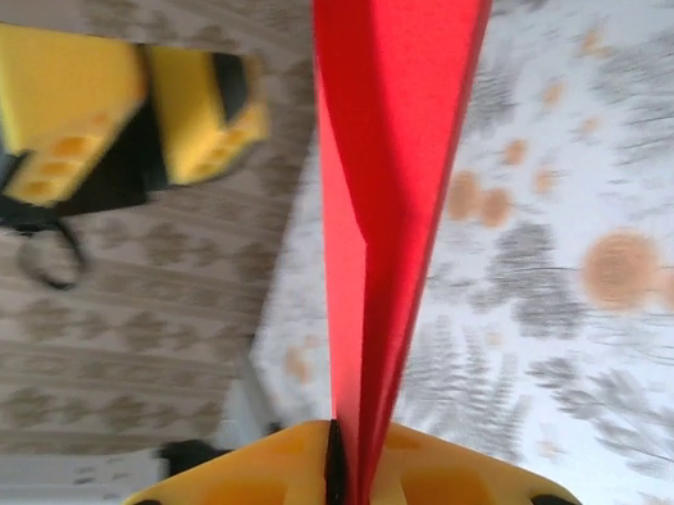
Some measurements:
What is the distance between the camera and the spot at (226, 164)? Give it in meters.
0.207 meters.

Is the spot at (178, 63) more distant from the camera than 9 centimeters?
Yes.

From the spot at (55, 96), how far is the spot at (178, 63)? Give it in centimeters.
6.1 centimeters.

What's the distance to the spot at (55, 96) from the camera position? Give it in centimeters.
13.1 centimeters.

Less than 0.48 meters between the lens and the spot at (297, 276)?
No.

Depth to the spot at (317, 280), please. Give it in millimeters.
600 millimeters.

